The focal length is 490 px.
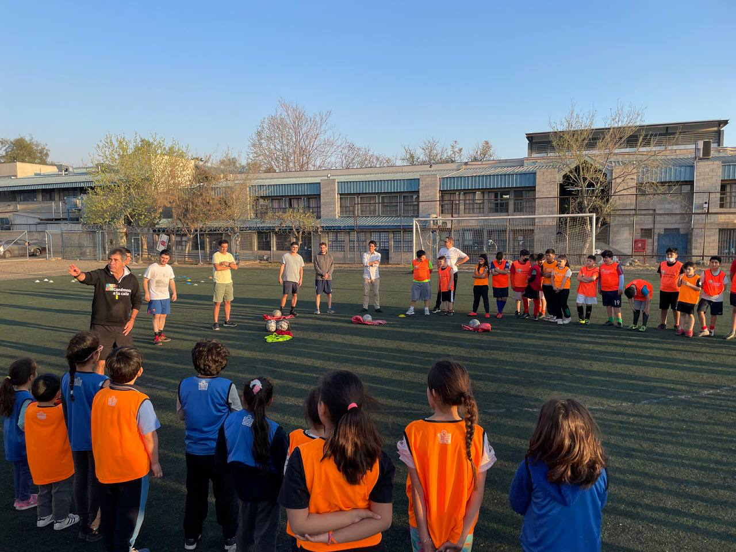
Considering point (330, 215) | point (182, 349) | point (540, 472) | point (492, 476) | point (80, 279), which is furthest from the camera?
point (330, 215)

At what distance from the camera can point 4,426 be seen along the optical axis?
4.01 meters

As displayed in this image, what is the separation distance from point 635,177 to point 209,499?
3436 cm

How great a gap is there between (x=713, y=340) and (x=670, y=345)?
119cm

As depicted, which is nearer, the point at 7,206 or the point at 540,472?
the point at 540,472

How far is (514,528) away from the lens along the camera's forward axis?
3.66 metres

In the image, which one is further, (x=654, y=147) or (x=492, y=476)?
(x=654, y=147)

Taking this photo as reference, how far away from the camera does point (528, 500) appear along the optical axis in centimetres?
242

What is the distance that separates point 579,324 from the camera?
11.3m

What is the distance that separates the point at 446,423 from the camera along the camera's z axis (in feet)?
8.54

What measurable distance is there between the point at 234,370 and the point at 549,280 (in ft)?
24.8

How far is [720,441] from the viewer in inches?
199

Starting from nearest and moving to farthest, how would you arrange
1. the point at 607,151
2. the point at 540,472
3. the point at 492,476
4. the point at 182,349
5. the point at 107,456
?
1. the point at 540,472
2. the point at 107,456
3. the point at 492,476
4. the point at 182,349
5. the point at 607,151

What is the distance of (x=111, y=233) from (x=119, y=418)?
40680 mm

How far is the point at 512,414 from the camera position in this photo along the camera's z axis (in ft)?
19.1

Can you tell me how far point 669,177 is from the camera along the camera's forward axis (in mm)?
31641

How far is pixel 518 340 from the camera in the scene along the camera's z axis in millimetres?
9773

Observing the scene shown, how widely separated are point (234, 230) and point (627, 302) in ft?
96.8

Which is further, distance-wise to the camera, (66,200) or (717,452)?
(66,200)

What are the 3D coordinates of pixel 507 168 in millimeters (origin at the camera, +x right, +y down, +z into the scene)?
(9967, -7665, 34906)

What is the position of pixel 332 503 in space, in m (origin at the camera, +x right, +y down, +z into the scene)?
(-0.16, 1.04, 2.23)

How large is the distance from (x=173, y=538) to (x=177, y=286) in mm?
17638

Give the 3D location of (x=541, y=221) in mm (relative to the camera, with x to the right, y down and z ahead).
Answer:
(11415, -3616, 32156)
